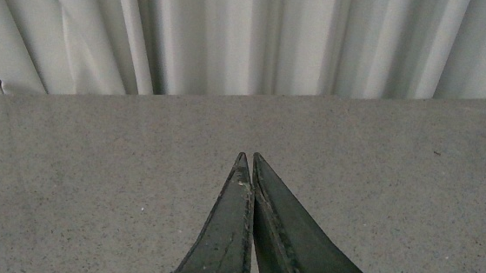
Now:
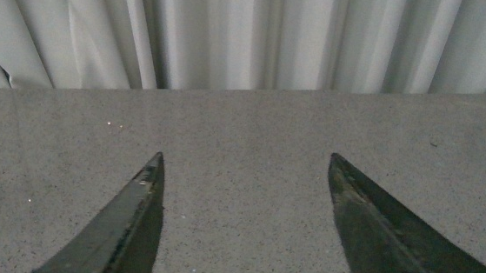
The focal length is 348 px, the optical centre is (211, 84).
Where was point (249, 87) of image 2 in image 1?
[248, 92]
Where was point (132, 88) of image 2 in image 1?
[128, 93]
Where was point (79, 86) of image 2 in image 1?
[73, 92]
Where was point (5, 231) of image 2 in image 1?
out of view
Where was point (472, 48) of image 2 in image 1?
[475, 52]
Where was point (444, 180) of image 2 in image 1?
[449, 190]
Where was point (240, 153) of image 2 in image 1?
hidden
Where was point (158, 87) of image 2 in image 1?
[154, 92]
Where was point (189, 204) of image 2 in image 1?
[185, 218]
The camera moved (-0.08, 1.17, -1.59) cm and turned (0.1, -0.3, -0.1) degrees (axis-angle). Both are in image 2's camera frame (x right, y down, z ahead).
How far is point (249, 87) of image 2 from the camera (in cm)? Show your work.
Match in image 1: (248, 92)
Lens distortion: small
With the camera's turn undone = (248, 92) rotated by (-0.1, 0.3, 0.1) degrees = (250, 93)
Parallax in y = 93 - 87 = 6 px, too small to triangulate
Estimated depth ≈ 69.1 cm
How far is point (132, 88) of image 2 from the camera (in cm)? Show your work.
Match in image 1: (128, 93)
Lens distortion: small
With the camera's turn undone = (128, 93) rotated by (-0.1, 0.3, 0.1) degrees = (130, 93)
Parallax in y = 93 - 88 = 5 px, too small to triangulate
Estimated depth ≈ 71.1 cm
